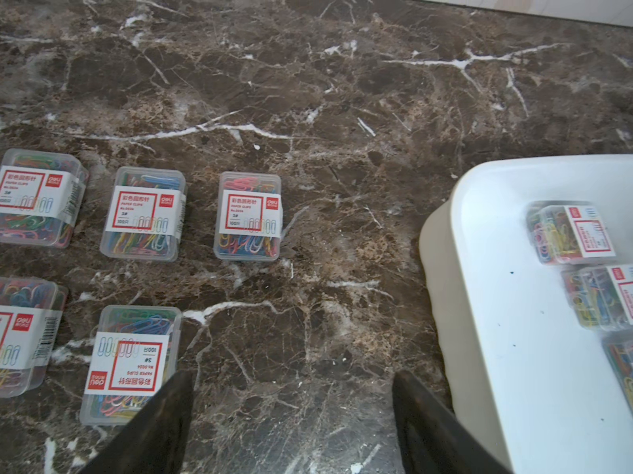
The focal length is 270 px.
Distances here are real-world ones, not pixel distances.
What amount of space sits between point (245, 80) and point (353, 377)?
0.285 meters

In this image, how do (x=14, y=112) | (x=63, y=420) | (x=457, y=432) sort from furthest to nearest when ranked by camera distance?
(x=14, y=112), (x=63, y=420), (x=457, y=432)

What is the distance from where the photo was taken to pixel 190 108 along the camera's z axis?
0.251m

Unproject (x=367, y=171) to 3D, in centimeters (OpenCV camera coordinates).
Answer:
(5.0, -6.2, 27.4)

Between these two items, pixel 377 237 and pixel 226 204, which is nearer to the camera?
pixel 226 204

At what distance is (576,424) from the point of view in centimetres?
24.2

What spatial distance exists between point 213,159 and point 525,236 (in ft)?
1.025

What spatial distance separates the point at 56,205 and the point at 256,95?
19.7 centimetres

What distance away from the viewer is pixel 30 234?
0.569 feet

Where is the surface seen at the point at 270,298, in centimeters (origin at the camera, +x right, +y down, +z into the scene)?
(-4.0, 4.8, 22.0)

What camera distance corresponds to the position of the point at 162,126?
0.240 meters

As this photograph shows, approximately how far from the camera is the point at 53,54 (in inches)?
9.27

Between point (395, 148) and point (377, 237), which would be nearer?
point (377, 237)

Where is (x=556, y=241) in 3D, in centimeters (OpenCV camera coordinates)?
(21.9, 0.4, 26.8)

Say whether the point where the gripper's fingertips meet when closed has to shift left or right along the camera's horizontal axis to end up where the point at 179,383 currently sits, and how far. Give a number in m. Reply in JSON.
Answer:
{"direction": "left", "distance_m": 0.035}

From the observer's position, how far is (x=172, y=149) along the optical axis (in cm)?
23.6

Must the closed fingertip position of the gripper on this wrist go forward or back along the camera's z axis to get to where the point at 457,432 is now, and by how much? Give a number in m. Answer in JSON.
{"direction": "back", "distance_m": 0.024}

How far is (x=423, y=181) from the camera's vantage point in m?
0.284

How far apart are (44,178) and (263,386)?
224 millimetres

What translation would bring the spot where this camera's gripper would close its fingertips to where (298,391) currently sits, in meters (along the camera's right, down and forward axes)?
(-0.005, 0.062, 0.111)

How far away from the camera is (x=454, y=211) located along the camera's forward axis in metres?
0.193

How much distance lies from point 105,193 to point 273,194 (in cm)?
14.6

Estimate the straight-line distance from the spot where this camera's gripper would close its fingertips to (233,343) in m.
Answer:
0.126

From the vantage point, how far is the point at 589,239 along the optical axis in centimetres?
26.7

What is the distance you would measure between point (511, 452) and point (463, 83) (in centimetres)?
34.0

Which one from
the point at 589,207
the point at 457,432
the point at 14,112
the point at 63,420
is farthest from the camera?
the point at 589,207

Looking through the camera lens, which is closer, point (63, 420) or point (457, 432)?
point (457, 432)
